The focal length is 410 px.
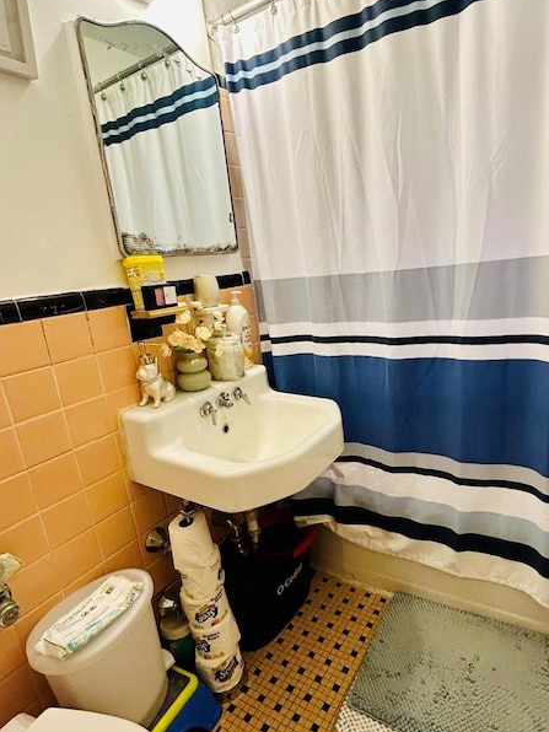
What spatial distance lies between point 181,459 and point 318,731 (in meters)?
0.87

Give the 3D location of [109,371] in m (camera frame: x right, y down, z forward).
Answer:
(-0.41, 0.01, 1.08)

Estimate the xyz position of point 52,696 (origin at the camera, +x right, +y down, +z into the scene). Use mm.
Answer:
(-520, 788, 1018)

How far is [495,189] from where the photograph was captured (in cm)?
98

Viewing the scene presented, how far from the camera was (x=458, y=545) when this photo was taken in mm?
1246

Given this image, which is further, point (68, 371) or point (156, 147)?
point (156, 147)

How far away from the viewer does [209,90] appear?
134 cm

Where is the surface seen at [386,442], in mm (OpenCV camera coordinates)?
(379, 256, 1317)

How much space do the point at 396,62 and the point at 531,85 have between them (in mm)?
349

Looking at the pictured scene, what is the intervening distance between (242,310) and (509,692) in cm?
138

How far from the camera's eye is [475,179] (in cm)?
99

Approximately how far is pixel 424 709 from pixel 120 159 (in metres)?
1.72

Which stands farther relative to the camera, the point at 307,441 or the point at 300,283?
the point at 300,283

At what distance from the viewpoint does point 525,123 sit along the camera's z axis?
0.92m

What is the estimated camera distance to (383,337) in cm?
124

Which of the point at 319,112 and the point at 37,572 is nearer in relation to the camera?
the point at 37,572

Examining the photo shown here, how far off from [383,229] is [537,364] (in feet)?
1.85

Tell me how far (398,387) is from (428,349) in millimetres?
154

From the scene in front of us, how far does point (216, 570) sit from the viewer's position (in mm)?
1168

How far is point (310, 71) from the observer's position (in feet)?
3.91

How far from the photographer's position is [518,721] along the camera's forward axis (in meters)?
1.03
